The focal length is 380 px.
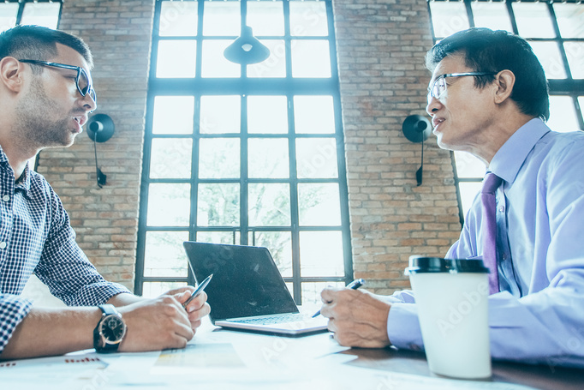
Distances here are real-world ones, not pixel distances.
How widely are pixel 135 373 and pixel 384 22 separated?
4837 mm

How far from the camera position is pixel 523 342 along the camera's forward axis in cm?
81

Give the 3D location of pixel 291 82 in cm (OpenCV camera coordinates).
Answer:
(-2, -131, 435)

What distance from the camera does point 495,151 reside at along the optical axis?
1.61m

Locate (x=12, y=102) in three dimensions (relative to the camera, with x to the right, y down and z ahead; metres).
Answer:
(-1.10, -0.36, 1.33)

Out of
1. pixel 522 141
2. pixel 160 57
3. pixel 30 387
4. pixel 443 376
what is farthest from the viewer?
pixel 160 57

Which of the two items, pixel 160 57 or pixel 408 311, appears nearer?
pixel 408 311

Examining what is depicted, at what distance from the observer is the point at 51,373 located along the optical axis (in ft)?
2.07

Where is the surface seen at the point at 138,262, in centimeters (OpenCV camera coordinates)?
(-155, 68, 369)

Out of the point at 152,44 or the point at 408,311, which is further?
the point at 152,44

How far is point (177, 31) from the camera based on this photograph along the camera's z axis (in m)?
4.39

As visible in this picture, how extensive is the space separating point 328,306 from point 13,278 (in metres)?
1.10

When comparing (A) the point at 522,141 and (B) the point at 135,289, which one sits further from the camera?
(B) the point at 135,289

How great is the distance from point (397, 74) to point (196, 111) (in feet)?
7.71

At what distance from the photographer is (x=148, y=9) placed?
13.9ft

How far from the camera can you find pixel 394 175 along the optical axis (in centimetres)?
416

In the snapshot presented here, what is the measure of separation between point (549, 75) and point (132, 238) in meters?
5.07

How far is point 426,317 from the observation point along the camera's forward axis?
0.71 meters

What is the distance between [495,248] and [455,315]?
2.24 feet

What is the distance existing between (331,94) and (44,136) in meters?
3.47

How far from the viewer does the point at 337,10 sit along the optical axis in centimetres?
459

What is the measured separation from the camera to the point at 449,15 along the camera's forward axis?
493 centimetres

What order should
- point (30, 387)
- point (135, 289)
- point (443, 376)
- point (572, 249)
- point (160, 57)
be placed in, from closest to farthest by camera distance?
point (30, 387), point (443, 376), point (572, 249), point (135, 289), point (160, 57)
